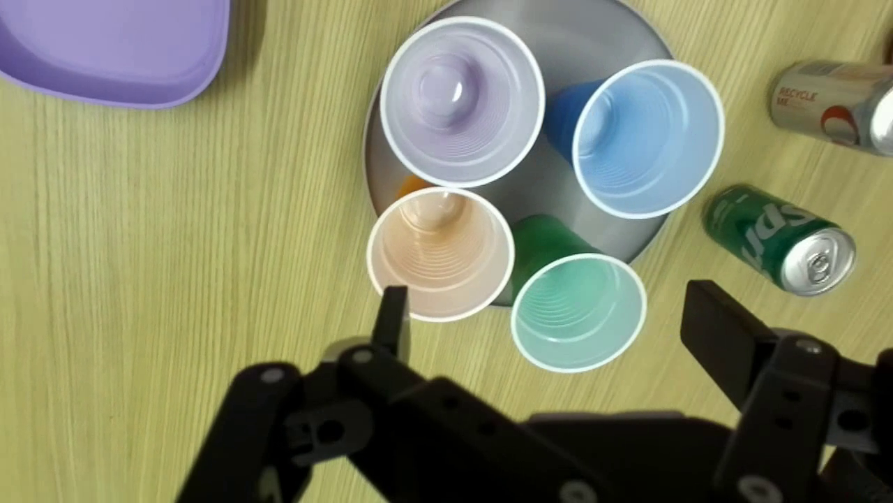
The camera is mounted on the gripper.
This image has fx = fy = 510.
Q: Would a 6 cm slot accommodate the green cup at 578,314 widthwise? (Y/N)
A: N
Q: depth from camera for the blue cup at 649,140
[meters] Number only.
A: 0.367
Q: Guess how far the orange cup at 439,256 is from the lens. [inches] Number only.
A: 15.6
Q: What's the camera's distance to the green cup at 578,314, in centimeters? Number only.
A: 39.4
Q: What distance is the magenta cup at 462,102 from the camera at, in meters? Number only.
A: 0.397
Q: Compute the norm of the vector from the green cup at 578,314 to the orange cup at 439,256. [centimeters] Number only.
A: 11.6
